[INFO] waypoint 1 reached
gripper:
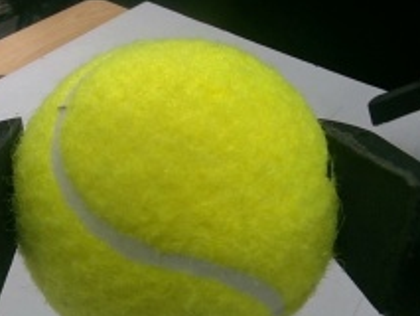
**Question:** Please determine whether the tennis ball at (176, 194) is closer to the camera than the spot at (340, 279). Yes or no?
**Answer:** yes

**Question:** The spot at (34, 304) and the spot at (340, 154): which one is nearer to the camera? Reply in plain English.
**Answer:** The spot at (340, 154) is closer to the camera.

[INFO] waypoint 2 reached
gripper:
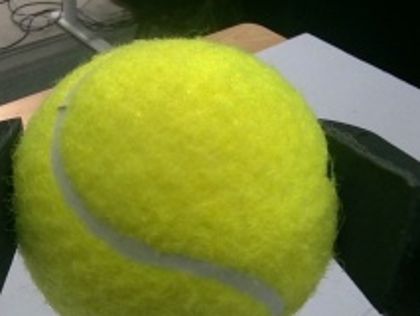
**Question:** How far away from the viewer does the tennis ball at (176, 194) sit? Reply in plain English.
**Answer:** 3.1 in from the camera.

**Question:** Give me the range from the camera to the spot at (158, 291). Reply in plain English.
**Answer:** 3.1 in.

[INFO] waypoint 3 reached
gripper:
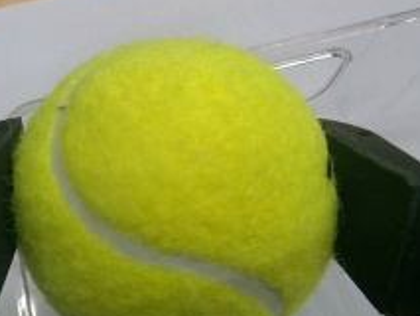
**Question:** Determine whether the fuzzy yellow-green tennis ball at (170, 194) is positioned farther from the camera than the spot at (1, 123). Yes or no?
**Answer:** no

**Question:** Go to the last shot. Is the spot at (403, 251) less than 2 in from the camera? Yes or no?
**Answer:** no

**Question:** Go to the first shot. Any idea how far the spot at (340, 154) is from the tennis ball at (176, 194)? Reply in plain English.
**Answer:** Around 1.7 in, point to point.

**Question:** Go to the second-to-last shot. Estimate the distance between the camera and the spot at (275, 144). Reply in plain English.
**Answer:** Close to 3.4 in.

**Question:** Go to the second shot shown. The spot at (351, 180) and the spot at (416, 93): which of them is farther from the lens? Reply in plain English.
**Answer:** The farther one is the spot at (416, 93).

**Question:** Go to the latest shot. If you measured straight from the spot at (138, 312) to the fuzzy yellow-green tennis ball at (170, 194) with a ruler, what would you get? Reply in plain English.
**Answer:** They're about 0.9 in apart.

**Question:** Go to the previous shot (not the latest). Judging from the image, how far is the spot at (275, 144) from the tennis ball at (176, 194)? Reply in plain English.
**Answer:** roughly 0.9 in

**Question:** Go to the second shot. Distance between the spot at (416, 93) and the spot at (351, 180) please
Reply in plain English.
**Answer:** Roughly 20.7 in in a straight line.

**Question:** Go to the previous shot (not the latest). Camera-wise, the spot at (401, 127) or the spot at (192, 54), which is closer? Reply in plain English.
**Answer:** Pretty sure it's the spot at (192, 54).

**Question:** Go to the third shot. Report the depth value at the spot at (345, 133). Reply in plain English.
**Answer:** The camera is 4.2 in from the spot at (345, 133).

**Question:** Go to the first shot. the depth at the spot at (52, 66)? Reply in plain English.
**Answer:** Its depth is about 18.2 in.

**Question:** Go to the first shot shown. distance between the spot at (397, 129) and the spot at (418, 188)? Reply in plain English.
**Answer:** About 15.8 in apart.

